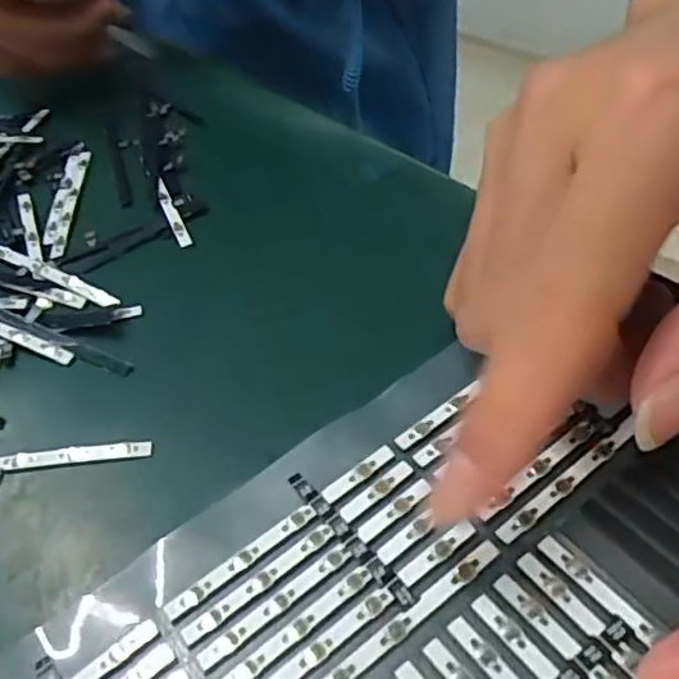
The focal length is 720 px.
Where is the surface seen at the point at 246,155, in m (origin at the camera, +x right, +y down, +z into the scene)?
(-0.034, -0.067, 0.264)

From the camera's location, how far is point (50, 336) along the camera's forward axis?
0.209 metres

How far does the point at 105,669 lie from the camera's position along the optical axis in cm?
14.3

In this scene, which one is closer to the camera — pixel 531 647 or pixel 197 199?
pixel 531 647

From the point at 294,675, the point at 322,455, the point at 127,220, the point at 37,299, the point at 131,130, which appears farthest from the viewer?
the point at 131,130

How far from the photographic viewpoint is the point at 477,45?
1.481 metres

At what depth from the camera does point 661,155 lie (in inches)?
5.26

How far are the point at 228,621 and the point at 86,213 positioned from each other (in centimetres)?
16.1

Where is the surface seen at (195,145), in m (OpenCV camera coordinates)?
(-0.055, -0.074, 0.274)

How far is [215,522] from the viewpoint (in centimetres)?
16.4

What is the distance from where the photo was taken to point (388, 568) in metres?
0.151

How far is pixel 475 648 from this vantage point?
0.139 m

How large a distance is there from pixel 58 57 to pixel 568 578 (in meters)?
0.280

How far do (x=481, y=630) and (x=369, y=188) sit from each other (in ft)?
0.478

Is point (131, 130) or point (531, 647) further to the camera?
point (131, 130)

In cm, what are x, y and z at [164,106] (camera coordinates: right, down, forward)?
(-7.1, -9.4, 29.2)

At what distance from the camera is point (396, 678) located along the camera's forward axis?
136mm

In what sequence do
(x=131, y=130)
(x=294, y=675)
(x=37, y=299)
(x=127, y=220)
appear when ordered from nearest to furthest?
(x=294, y=675), (x=37, y=299), (x=127, y=220), (x=131, y=130)

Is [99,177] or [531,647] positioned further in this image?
[99,177]

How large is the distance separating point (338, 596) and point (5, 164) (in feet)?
0.694

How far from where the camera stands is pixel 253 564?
0.155 metres

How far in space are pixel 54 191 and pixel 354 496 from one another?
17.0 cm

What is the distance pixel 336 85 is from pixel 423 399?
36.7cm
